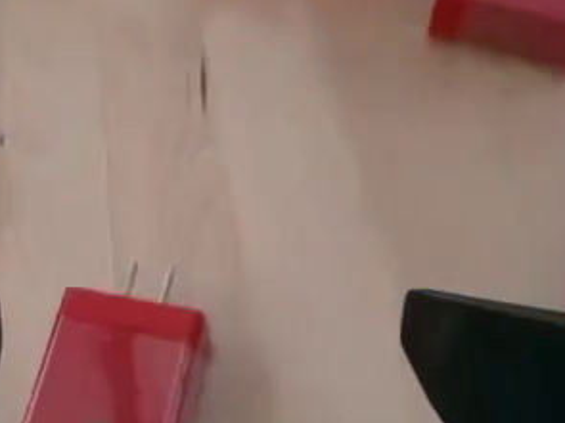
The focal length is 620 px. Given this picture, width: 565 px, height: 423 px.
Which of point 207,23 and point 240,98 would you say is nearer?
point 240,98

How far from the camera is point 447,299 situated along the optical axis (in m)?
0.101

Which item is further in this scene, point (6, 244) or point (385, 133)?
point (385, 133)

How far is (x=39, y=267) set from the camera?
0.713 ft

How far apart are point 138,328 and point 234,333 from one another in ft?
0.126

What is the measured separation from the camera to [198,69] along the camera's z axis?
0.860 ft

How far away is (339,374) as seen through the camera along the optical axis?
0.659 ft

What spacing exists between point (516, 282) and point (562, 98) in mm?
78

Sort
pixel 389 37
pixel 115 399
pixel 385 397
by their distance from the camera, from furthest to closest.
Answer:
pixel 389 37
pixel 385 397
pixel 115 399

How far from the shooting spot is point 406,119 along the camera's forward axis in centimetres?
24.8

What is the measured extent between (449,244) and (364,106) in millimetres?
63

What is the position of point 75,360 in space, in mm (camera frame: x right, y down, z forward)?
(-60, 44, 174)

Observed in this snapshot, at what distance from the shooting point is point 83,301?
182 millimetres

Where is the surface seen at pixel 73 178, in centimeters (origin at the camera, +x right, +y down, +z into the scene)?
(-8.2, -1.3, 23.6)

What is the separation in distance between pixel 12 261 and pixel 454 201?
0.160m

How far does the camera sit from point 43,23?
0.910 feet

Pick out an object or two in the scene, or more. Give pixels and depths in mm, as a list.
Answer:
- red plug-shaped cube (112, 391): 170 mm

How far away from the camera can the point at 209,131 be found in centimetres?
24.7
